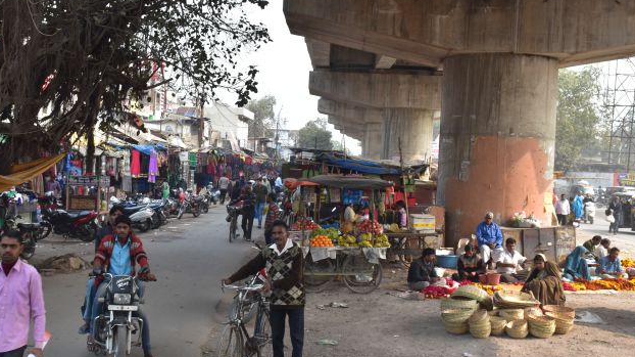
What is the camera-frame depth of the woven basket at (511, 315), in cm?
891.4
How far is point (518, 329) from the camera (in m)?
8.781
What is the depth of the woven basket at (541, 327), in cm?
877.3
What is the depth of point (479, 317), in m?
8.750
